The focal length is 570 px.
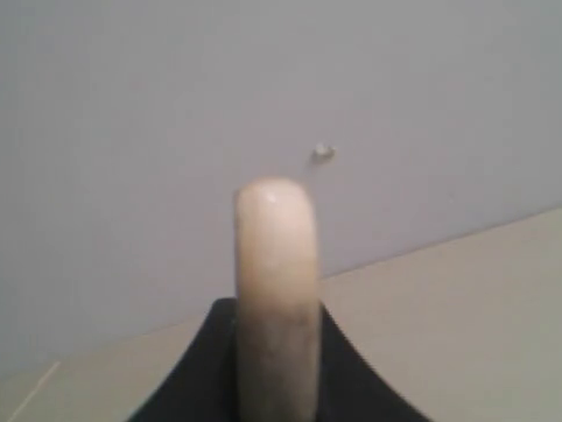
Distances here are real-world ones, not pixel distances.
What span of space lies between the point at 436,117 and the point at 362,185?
9.3 centimetres

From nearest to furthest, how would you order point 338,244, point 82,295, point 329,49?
1. point 329,49
2. point 338,244
3. point 82,295

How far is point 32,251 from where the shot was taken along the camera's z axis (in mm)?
713

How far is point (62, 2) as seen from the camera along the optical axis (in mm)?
516

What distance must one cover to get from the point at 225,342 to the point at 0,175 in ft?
2.13

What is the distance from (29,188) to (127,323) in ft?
0.68

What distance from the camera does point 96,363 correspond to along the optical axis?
2.394ft

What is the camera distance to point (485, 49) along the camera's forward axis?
0.44m

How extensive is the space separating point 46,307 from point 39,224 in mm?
137

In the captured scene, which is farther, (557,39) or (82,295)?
(82,295)

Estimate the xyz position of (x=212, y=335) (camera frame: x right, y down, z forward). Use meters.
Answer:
(-0.012, 0.021, 0.100)

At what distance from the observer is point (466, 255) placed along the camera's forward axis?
0.50 m

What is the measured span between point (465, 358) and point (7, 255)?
22.79 inches

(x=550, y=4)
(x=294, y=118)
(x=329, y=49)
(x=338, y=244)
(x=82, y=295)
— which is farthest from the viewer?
(x=82, y=295)

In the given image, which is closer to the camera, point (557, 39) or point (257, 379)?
point (257, 379)

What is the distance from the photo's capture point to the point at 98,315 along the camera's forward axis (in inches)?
29.01

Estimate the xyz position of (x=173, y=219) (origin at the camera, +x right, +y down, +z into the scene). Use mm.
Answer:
(-117, 9, 618)

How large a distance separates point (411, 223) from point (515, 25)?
7.55 inches

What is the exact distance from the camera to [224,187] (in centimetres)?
57.5

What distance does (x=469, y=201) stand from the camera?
0.51 metres

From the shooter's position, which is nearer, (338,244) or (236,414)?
(236,414)

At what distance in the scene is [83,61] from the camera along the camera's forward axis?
0.55 meters

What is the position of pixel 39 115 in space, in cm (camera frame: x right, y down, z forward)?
(-25.6, -10.0, 59.7)
